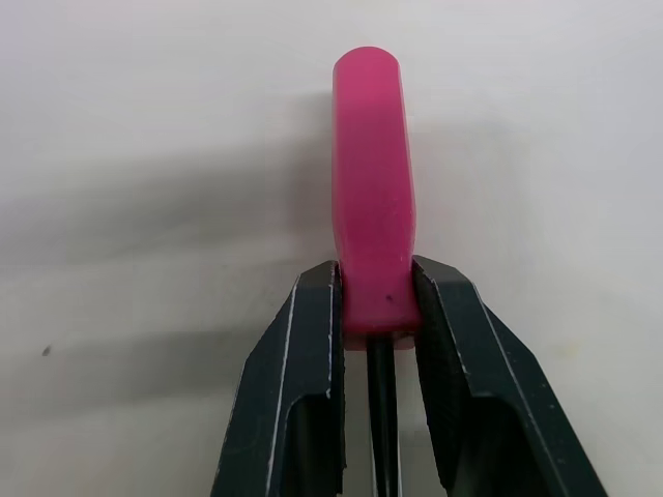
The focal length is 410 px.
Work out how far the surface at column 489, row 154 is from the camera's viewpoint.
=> 12.9 cm.
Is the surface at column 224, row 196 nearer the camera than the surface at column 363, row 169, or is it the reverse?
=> The surface at column 363, row 169.
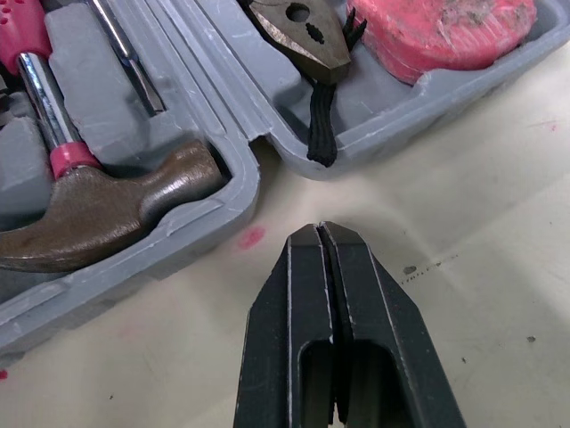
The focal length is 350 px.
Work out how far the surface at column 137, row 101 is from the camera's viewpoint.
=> 11.2 cm.
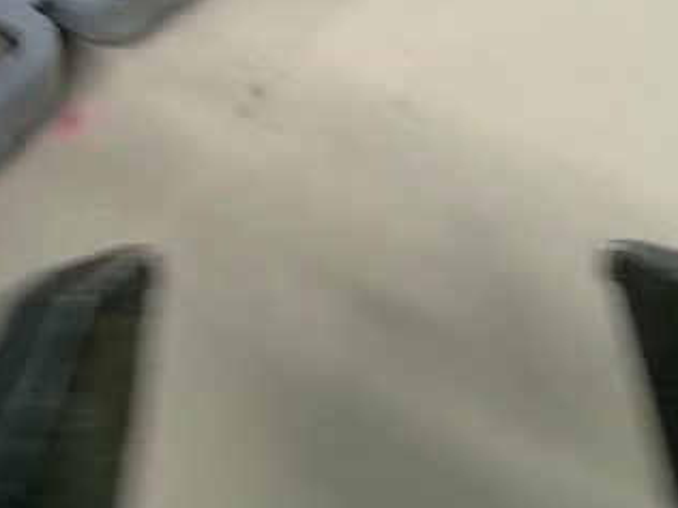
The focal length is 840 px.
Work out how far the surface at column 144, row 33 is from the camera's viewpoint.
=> 22.2 cm.
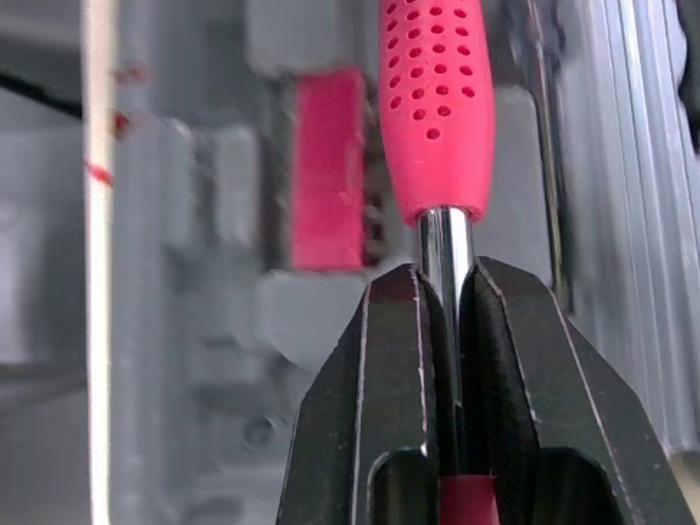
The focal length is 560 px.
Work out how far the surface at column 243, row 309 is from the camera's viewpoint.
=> 13.6 cm.
